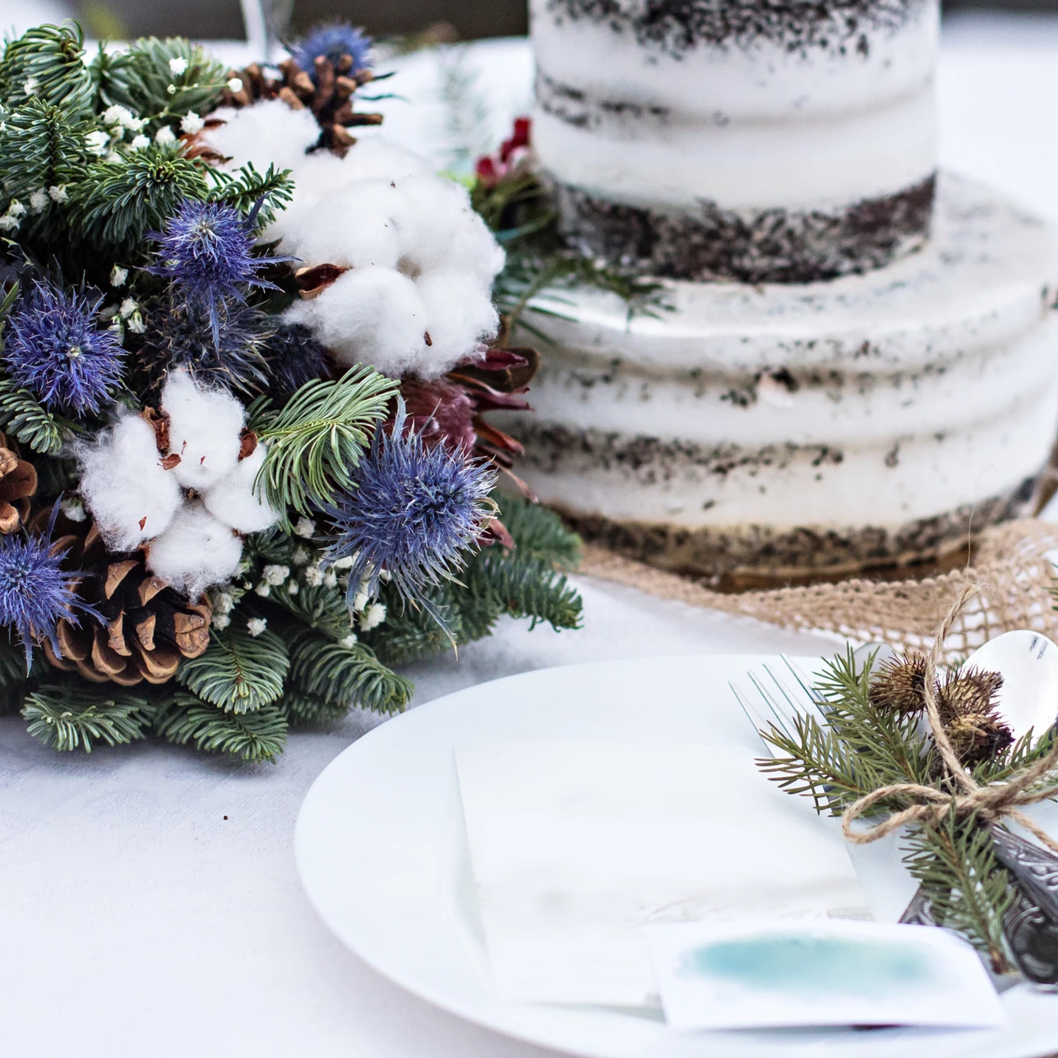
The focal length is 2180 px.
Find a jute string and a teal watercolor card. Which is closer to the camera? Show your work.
Jute string: pixel (978, 794), depth ~ 64.4 cm
Teal watercolor card: pixel (818, 976), depth ~ 57.9 cm
Depths: 57.9 < 64.4
Closer to the camera: teal watercolor card
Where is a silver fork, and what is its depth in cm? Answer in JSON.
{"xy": [1016, 854], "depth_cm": 63.2}
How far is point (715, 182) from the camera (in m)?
0.873
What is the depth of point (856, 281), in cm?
90.7
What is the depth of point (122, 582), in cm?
69.3
